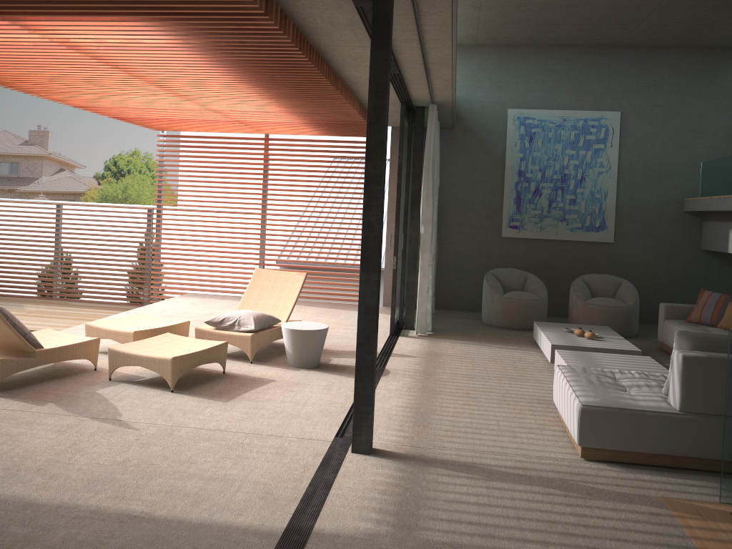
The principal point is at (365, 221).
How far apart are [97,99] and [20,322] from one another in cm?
356

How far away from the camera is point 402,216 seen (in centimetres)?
855

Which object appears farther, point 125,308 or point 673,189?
point 125,308

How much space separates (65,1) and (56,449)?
2.80 m

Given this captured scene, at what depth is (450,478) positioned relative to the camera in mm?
3698

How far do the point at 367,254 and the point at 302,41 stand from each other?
1.94 meters

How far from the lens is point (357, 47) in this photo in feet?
17.9

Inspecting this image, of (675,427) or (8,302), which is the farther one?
(8,302)

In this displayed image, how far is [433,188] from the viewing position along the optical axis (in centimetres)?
832

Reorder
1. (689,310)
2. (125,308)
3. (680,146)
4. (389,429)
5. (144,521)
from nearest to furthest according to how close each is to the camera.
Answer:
(144,521) < (389,429) < (689,310) < (680,146) < (125,308)

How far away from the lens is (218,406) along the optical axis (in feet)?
16.0

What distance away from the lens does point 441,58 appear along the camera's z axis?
18.8 feet

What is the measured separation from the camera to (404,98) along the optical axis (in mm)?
7574

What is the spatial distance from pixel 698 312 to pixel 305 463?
18.1 ft

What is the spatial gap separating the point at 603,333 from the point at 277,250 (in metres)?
5.51

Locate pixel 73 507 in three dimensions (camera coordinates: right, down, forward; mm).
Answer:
(-1467, 1439, 3174)

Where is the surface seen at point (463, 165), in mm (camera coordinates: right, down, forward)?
(1580, -907, 10230)

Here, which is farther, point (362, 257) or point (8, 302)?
point (8, 302)

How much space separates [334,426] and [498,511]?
5.07 feet

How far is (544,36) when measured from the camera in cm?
951

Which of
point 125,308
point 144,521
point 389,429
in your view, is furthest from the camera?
point 125,308

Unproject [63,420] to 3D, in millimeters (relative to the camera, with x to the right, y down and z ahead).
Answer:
(-2111, 1389, 4405)

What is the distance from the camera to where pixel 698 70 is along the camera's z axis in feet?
31.9
